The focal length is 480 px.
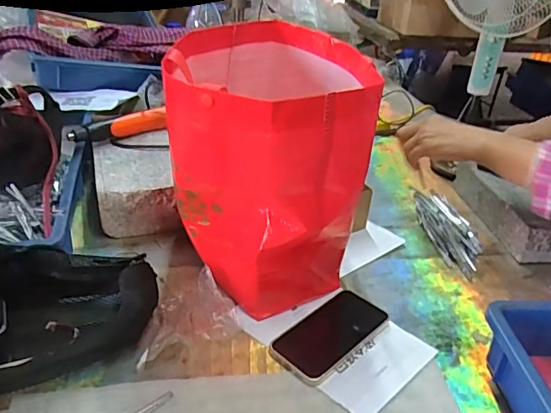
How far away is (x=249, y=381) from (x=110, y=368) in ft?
0.483

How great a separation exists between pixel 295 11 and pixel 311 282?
94.8 centimetres

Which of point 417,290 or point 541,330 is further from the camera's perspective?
point 417,290

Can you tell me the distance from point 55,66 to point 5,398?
633 mm

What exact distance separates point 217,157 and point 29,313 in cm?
27.7

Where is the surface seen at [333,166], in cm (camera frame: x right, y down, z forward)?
(6.0, -4.1, 49.9)

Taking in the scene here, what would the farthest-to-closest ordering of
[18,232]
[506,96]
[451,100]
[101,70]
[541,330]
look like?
[506,96] > [451,100] > [101,70] > [18,232] > [541,330]

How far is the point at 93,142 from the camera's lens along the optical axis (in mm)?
757

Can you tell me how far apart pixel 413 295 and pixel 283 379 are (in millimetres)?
225

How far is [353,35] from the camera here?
134.6cm

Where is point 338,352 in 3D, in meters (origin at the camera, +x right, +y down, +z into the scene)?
(0.072, 0.166, 0.544)

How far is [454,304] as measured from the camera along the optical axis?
0.623 meters

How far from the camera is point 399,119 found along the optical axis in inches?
44.32

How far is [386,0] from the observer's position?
1507 millimetres

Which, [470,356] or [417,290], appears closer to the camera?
[470,356]

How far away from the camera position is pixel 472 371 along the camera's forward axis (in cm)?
53.6

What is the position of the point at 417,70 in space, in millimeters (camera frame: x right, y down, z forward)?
(607, -585, 2067)

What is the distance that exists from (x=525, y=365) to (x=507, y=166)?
28.2cm

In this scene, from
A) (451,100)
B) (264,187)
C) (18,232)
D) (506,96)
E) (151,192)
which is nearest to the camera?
(264,187)

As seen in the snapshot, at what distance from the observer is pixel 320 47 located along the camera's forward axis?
0.600 meters

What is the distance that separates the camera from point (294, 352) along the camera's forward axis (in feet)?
1.762

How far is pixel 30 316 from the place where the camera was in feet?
1.755
